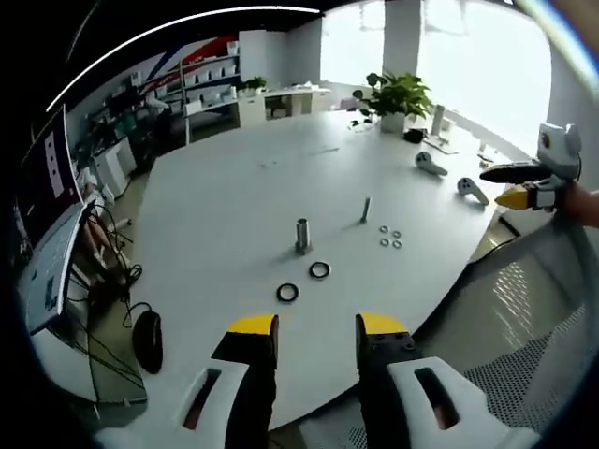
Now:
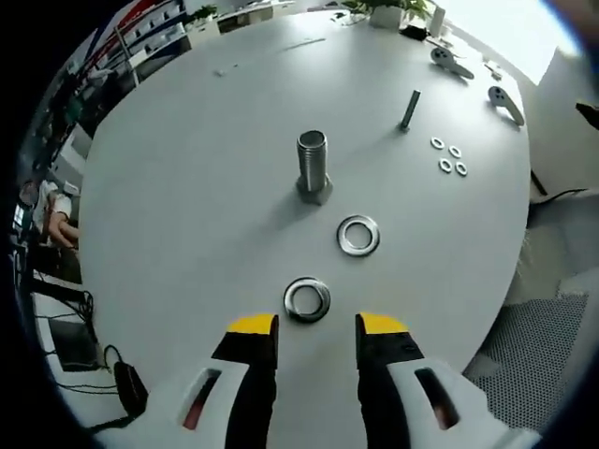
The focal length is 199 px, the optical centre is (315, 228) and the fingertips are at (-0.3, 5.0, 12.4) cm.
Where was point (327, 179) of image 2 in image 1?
[309, 242]
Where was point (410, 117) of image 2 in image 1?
[366, 214]
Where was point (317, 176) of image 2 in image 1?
[304, 240]
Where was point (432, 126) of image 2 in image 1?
[387, 216]
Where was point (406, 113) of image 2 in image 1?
[364, 212]
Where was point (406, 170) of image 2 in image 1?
[356, 243]
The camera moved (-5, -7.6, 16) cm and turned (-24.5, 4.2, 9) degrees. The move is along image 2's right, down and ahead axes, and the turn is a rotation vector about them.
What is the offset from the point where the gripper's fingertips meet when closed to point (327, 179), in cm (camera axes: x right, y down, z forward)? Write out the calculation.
Match in image 1: (309, 242)
Lens distortion: small
Without the rotation = (309, 242) rotated by (24.5, -4.2, -9) degrees = (289, 156)
Parallax in x = 289 − 327 = -38 px
Pixels from centre = 289 − 315 = -26 px
Depth = (focal length × move right − pixels from centre × move ahead) / parallax = (199 × (-5) − (-26) × 16) / (-38) = (-995 − (-416)) / (-38) = -579 / (-38) = 15.2 cm
Right of the camera = (x − centre x) × depth / focal length = (327 − 315) × 15.2 / 199 = 0.9 cm
Down from the camera = (y − centre y) × depth / focal length = (179 − 228) × 15.2 / 199 = -3.7 cm
From the fingertips = (right, down, depth) − fingertips = (0.9, -3.7, 15.2) − (-0.3, 5.0, 12.4) = (1.2, -8.7, 2.8) cm
Between the fingers? no
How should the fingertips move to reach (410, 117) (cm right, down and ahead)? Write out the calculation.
Match in image 1: (366, 214)
Lens distortion: too large to triangulate
Depth by eye ≈ 18.0 cm
Right of the camera ≈ 10.7 cm
Down from the camera ≈ -12.5 cm
From the fingertips = (right, down, depth) − fingertips = (10.7, -12.5, 18.0) − (-0.3, 5.0, 12.4) = (11.0, -17.5, 5.6) cm
Between the fingers? no
